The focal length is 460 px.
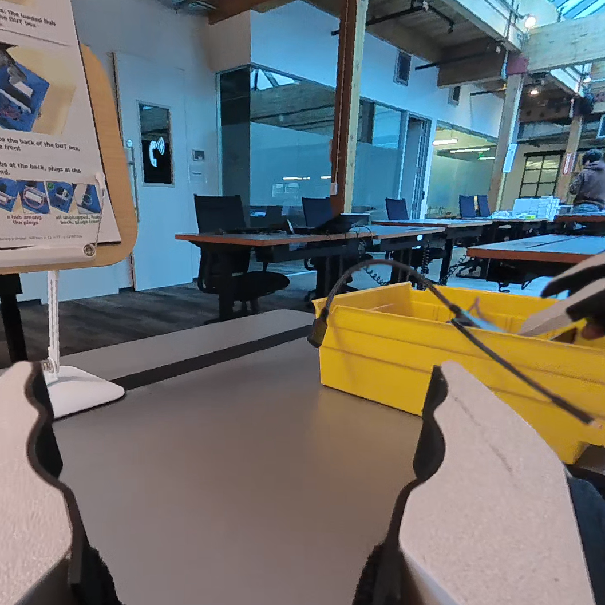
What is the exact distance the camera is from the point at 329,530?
0.927 feet

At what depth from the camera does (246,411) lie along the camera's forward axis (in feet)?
1.53

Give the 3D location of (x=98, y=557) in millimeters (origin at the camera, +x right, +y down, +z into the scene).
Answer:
(-116, 147, 227)

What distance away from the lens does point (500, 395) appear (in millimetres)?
411

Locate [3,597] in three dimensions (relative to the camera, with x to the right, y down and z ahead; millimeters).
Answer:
(-41, 41, 52)

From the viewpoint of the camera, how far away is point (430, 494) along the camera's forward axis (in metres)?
0.08

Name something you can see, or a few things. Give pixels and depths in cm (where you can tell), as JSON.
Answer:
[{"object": "bare grey desk", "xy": [226, 491], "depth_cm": 31.8}, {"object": "yellow plastic bin", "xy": [434, 360]}]

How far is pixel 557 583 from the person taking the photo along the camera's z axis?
6.4 centimetres

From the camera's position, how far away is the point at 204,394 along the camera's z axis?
0.51m

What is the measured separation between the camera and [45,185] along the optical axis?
0.46 m

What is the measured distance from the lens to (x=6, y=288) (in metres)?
1.57
